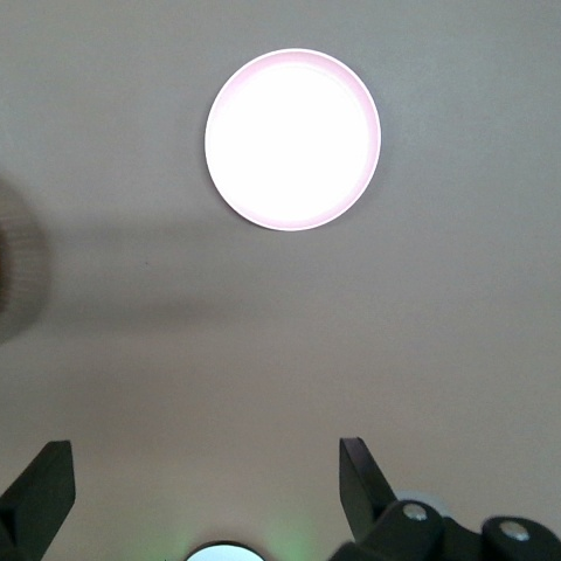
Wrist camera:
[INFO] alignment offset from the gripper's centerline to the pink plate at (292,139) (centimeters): right by 7.9 / up by 18.1
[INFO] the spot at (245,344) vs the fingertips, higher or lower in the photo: higher
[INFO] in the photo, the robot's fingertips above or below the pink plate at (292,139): below
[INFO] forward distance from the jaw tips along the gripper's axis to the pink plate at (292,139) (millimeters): 378
